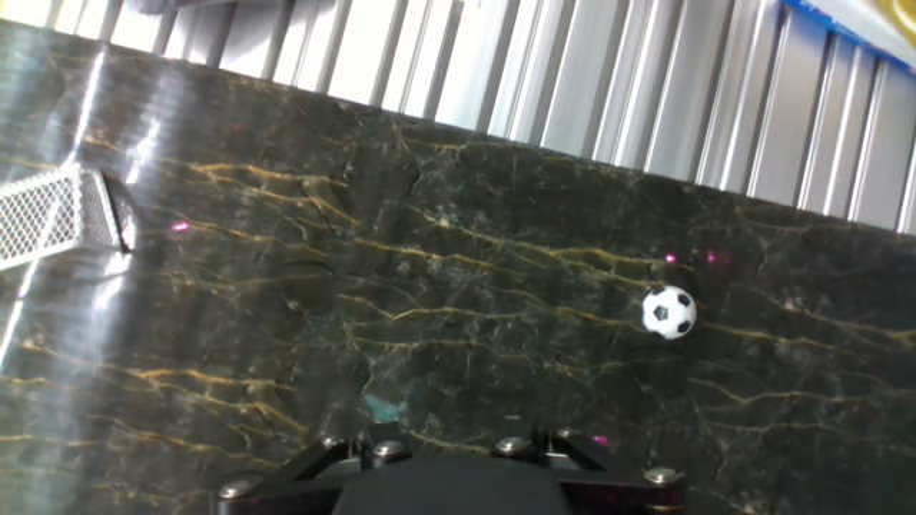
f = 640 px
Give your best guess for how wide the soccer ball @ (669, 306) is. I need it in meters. I'd put it at 0.034m.
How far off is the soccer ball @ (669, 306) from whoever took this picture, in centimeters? Around 43.4cm.
